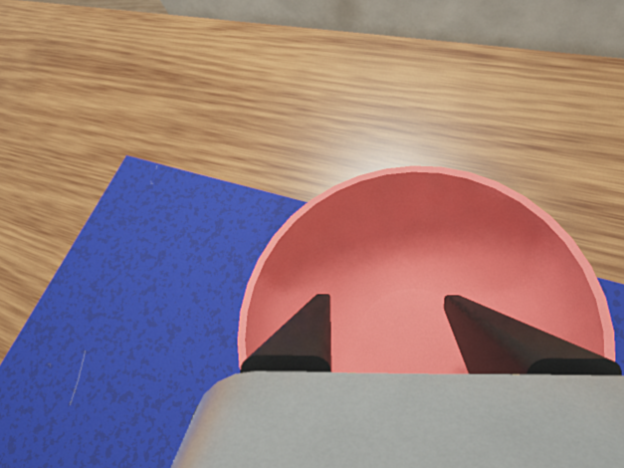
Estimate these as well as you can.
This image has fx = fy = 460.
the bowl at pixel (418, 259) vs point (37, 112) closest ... bowl at pixel (418, 259)
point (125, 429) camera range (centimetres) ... 22.6
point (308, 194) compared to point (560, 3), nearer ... point (308, 194)
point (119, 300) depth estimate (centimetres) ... 25.8
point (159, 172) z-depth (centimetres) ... 29.0
